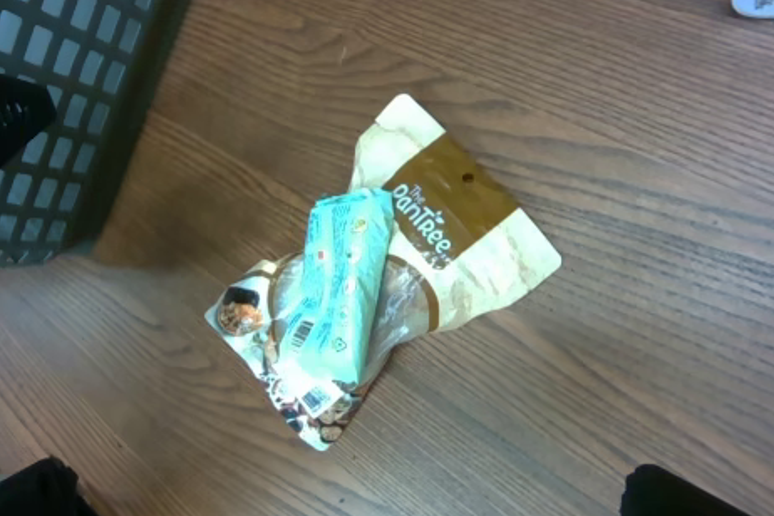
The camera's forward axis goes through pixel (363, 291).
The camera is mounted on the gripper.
Input: Give me the position of the teal packet, taking the gripper's closed fingertip point as the reference, in millimetres along the camera axes (x right, y down, z forward).
Output: (-7, -80, 246)
Input: the fingertips are the origin. camera axes are x right, y down, z forward. where is the barcode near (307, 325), in millimetres?
Output: (-38, -11, 273)
